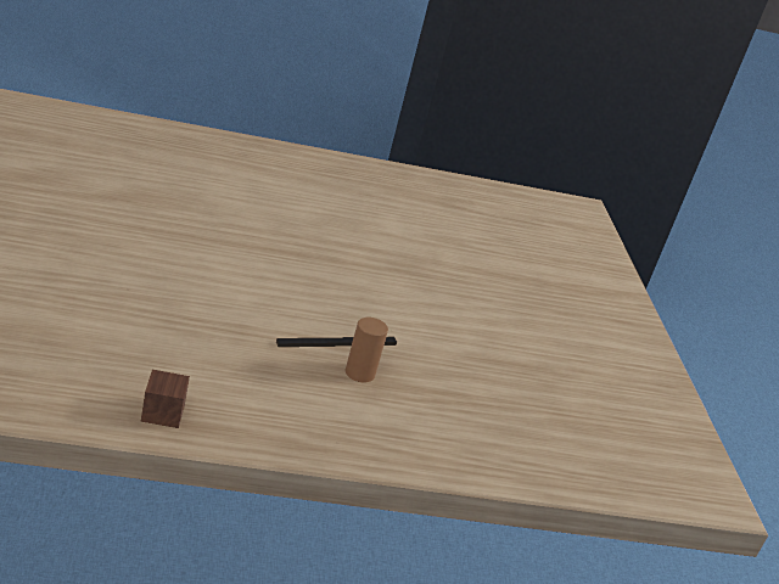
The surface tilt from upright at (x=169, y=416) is 0 deg.
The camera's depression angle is 31 deg.
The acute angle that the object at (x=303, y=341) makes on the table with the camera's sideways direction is 20 deg.
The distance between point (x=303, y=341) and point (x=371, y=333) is 3.3 inches.
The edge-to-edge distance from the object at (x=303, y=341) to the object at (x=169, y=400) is 5.0 inches.
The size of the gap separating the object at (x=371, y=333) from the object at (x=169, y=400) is 6.2 inches.
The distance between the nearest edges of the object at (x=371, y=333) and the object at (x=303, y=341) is 1.1 inches.
